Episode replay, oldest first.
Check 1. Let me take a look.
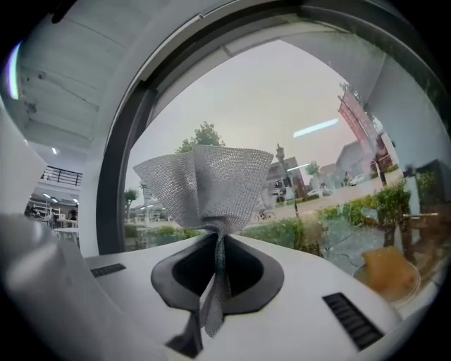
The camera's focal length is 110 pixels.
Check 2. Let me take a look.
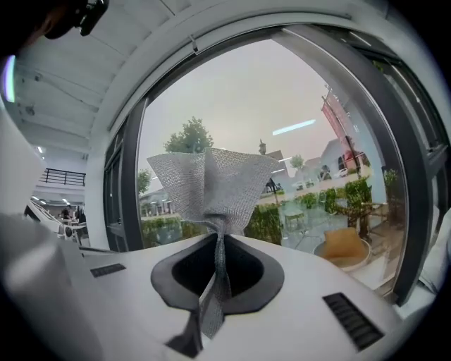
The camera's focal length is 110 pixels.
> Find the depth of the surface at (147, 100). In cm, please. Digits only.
87.9
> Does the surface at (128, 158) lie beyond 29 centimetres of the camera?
Yes
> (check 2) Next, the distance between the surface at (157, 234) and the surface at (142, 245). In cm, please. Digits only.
16.0
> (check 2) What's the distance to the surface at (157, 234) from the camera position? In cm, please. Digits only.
67.7
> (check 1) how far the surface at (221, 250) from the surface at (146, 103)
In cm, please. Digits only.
123.7
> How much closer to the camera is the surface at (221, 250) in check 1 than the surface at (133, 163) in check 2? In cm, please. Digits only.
62.1
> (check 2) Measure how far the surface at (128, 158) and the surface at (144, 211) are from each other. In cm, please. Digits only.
44.2
